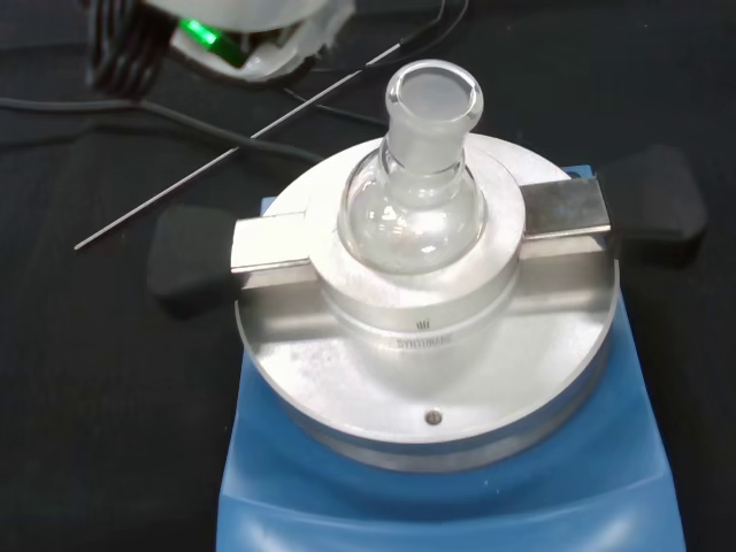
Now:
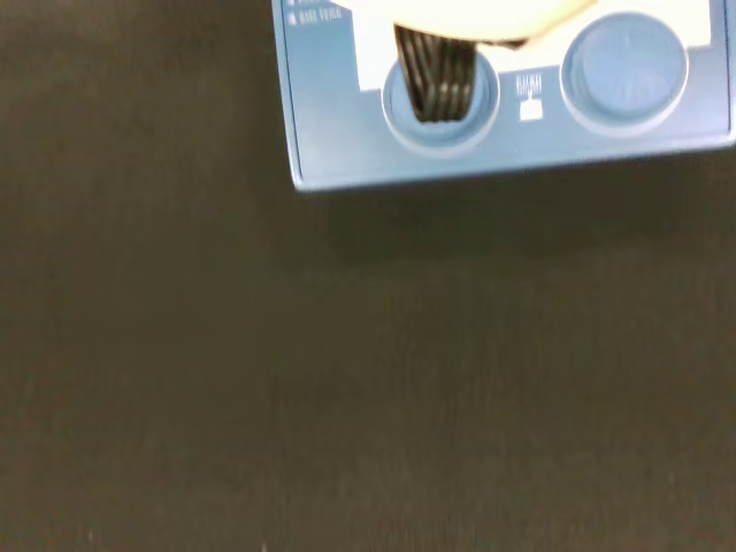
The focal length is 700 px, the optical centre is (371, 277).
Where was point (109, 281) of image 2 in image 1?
out of view
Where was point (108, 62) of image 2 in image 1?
out of view
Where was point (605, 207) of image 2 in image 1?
out of view
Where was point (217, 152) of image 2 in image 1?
out of view
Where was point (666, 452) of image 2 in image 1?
out of view
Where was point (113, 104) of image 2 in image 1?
out of view
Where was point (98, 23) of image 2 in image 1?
out of view
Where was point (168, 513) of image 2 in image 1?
out of view
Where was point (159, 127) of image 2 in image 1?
out of view
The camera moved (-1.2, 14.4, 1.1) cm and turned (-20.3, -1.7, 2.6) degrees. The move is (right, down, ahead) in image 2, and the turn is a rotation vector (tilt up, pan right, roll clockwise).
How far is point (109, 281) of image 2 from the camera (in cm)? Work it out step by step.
In image 1: out of view, so can't triangulate
Estimated depth ≈ 29.8 cm
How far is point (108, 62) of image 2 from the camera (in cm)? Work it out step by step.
In image 1: out of view, so can't triangulate
Estimated depth ≈ 31.2 cm
